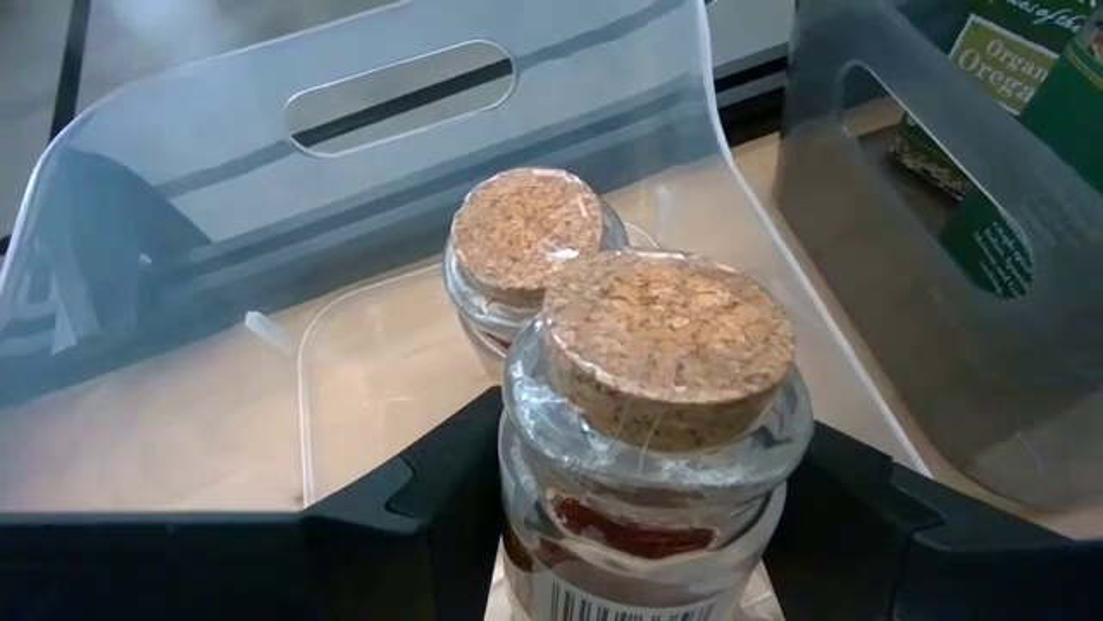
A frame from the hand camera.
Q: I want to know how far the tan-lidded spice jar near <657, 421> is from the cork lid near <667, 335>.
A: Roughly 0.011 metres
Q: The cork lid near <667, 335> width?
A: Roughly 0.029 metres
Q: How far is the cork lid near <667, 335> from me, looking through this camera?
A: Roughly 0.067 metres
